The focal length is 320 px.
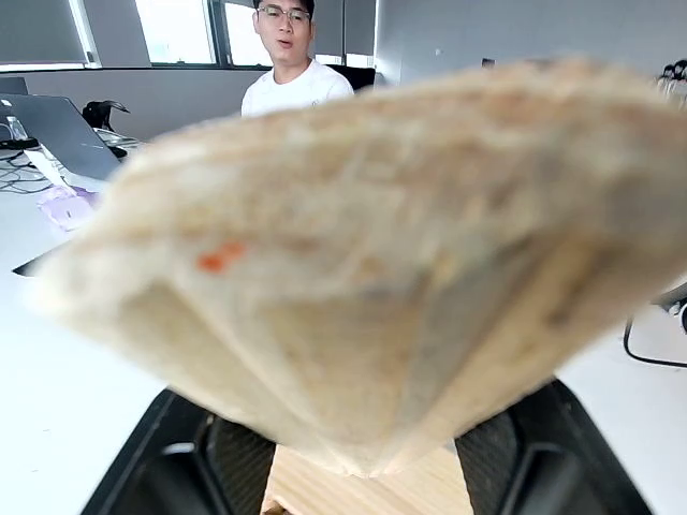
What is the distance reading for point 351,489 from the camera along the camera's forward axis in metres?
0.246

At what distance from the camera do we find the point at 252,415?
2.39 inches

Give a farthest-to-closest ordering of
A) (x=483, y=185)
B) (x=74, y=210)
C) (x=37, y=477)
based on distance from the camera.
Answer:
1. (x=74, y=210)
2. (x=37, y=477)
3. (x=483, y=185)

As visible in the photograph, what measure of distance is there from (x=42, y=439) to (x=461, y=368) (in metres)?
0.404

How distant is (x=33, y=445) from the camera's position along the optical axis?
284 millimetres

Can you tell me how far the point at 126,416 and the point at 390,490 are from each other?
0.839 ft

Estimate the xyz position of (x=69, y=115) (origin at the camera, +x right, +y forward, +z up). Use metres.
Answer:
(-0.605, 0.686, 0.347)

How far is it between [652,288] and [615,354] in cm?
46.3

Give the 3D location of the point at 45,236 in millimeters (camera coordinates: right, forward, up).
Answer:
(-578, 607, 79)

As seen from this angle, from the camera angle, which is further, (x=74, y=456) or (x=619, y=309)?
(x=74, y=456)

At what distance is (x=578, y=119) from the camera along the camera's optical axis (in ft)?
0.138

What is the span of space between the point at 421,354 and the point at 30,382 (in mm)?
467

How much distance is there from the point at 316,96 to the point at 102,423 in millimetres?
1056

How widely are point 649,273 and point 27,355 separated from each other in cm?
53.2

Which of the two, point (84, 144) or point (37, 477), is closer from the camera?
point (37, 477)

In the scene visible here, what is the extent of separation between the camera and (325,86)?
105.2 cm

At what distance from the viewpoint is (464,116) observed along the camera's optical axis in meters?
0.045

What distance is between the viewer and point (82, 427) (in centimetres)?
30.0

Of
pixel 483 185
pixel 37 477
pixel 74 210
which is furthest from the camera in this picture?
pixel 74 210

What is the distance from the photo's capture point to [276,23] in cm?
90.3

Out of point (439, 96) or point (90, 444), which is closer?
point (439, 96)

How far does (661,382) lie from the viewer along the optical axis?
0.367m

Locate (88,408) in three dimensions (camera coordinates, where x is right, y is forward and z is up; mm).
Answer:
(-259, 317, -126)
